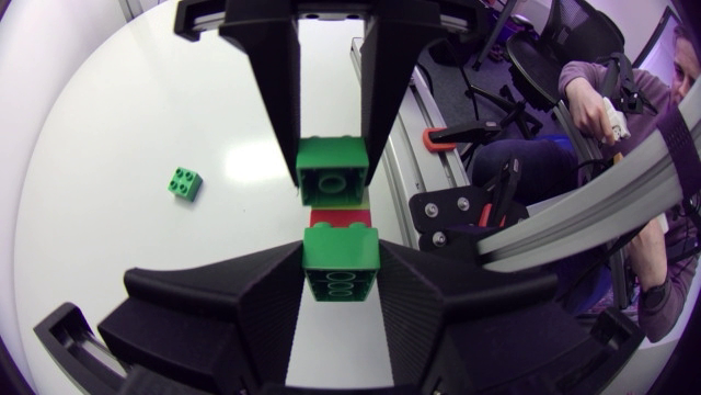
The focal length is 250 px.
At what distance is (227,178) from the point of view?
0.276 metres

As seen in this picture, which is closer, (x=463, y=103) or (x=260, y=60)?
(x=260, y=60)

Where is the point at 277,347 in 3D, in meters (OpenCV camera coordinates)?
(-0.018, 0.051, 0.061)

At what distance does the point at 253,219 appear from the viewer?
0.257 m

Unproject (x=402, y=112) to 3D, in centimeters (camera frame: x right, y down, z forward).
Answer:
(7.7, -7.9, 28.7)

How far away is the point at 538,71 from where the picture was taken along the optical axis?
84.0cm

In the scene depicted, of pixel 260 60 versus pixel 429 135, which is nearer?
pixel 260 60

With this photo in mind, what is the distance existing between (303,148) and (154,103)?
376mm

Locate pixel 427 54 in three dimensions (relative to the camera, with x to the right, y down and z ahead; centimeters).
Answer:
(64.0, -89.0, 155.5)

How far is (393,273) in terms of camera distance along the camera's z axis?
77 mm

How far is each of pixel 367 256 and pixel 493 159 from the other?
610mm

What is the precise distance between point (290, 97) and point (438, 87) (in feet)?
5.074

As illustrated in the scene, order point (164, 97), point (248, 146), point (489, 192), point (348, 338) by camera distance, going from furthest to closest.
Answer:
point (164, 97) > point (248, 146) > point (489, 192) > point (348, 338)

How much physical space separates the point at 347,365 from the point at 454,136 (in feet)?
0.883

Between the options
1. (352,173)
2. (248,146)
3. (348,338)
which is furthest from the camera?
(248,146)

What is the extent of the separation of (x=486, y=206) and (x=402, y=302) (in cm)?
21.6

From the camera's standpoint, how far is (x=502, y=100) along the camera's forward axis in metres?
1.231

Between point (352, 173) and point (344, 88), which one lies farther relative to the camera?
point (344, 88)

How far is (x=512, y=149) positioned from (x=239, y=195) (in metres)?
0.641

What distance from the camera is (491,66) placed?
1.615 metres

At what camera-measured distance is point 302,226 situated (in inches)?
10.19

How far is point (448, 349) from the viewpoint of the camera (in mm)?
33

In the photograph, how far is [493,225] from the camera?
205 mm
